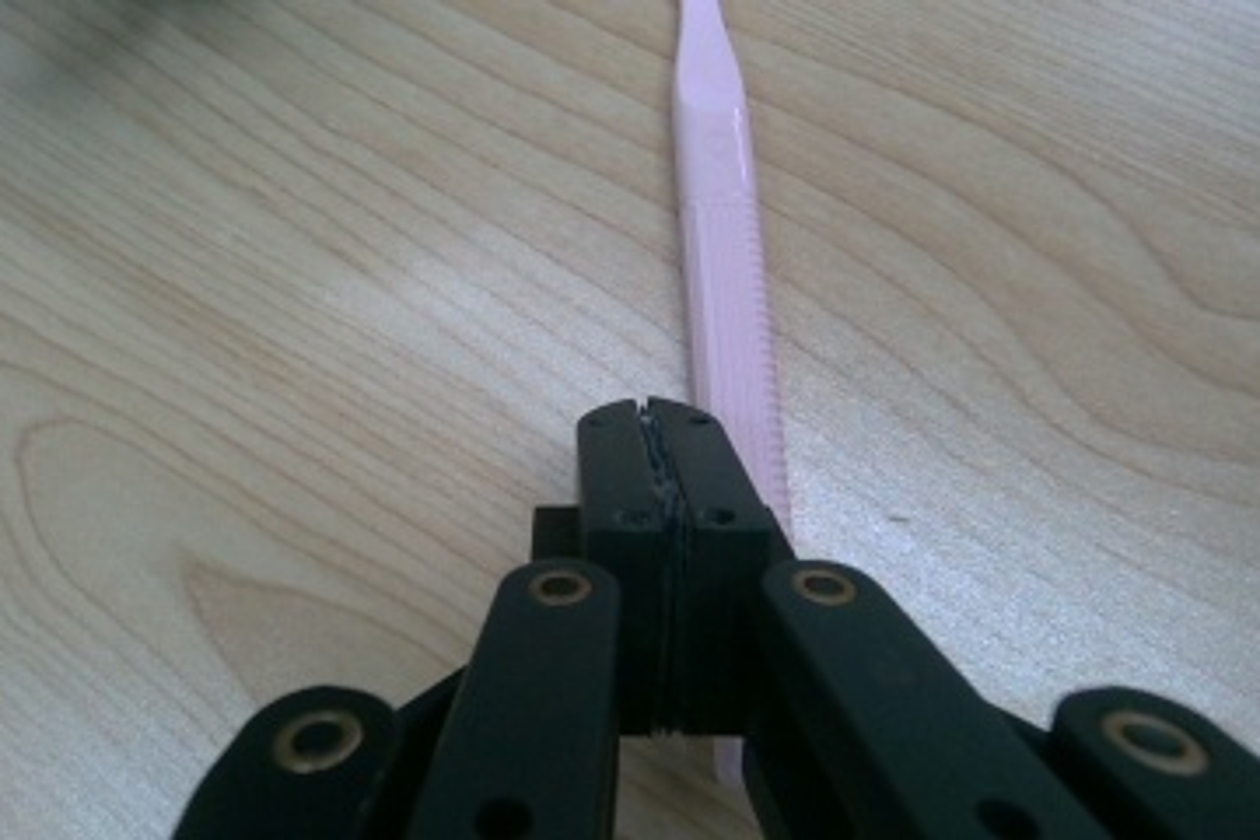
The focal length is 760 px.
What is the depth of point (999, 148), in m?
0.126
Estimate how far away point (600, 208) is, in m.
0.132
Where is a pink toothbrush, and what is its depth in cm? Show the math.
Position in the image: (733, 379)
Endpoints: (689, 270), (762, 263)
Span in the image = √((762 − 689)² + (270 − 263)²) = 73 px
Actual span ≈ 1.2 cm
Distance from the camera = focal length × actual span / span in the image = 760 × 1.2 / 73 = 12.5 cm
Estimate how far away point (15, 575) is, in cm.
12.4
